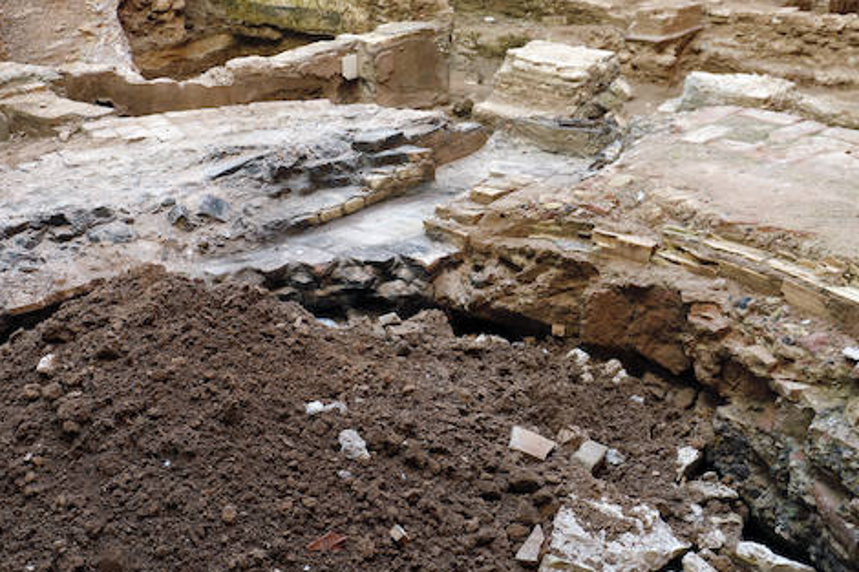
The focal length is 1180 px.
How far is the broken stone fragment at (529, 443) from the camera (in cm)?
493.4
